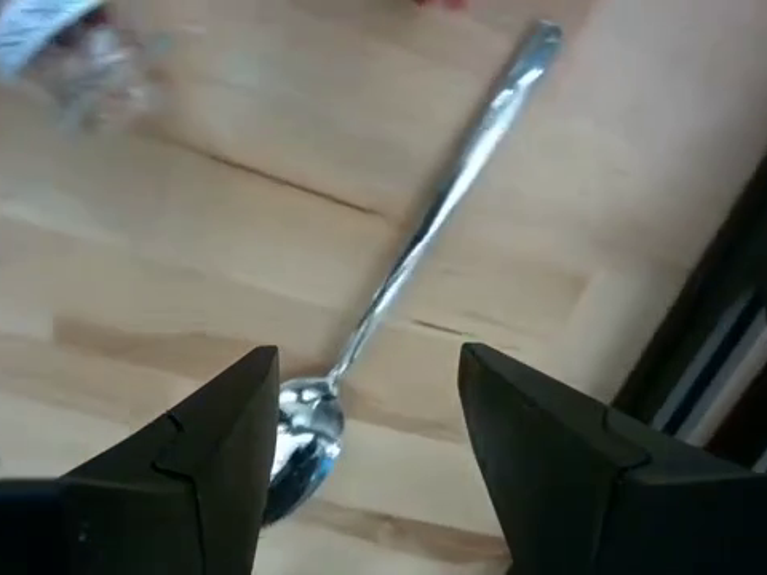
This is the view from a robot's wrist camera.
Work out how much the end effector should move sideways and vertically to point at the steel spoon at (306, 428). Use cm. left by 2.0 cm; down by 6.5 cm
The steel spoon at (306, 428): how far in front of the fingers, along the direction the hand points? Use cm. 7.0 cm
